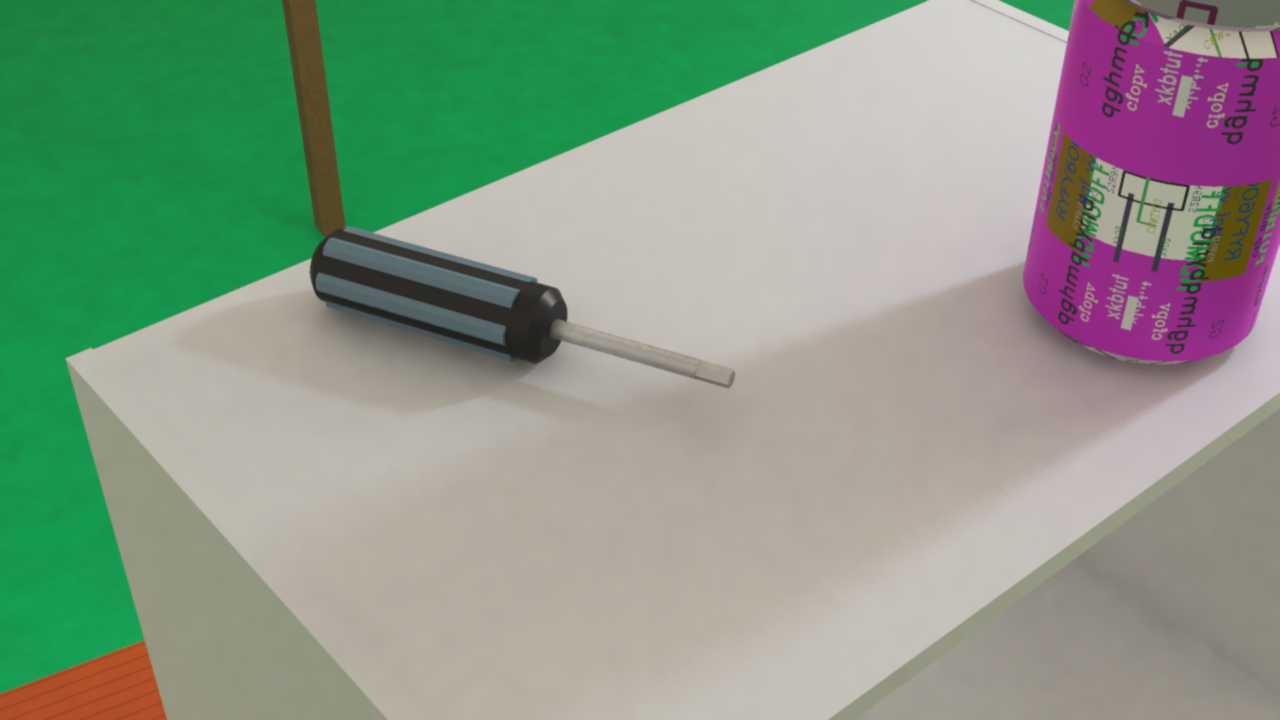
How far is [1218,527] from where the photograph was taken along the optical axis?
66.7 centimetres

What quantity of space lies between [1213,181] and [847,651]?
0.16 m

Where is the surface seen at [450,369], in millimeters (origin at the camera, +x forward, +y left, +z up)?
(463, 55, -3)

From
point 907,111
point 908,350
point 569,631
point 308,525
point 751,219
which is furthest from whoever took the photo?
point 907,111

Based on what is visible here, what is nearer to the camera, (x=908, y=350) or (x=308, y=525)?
(x=308, y=525)

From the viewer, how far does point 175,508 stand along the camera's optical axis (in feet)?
1.43

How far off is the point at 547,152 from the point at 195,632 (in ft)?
8.99

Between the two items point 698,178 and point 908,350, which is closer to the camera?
point 908,350

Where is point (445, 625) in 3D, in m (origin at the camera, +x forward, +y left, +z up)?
(0.385, 0.047, -0.065)

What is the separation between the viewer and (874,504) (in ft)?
1.37

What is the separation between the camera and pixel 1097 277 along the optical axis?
1.475ft

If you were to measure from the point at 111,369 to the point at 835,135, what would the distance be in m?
0.26

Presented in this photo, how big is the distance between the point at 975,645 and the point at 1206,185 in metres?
0.33

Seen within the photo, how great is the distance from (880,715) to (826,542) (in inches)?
11.28

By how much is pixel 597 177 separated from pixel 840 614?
0.694 feet

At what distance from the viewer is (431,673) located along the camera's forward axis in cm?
37.3

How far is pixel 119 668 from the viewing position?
1.01 metres

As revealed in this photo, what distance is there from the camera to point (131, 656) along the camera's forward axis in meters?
1.02

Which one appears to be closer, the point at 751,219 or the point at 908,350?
the point at 908,350

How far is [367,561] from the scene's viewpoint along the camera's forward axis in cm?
40.2

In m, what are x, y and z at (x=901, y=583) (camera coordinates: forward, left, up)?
(0.397, -0.066, -0.056)

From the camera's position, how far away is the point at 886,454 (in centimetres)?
43.4

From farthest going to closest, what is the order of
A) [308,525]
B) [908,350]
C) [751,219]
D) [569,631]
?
[751,219]
[908,350]
[308,525]
[569,631]
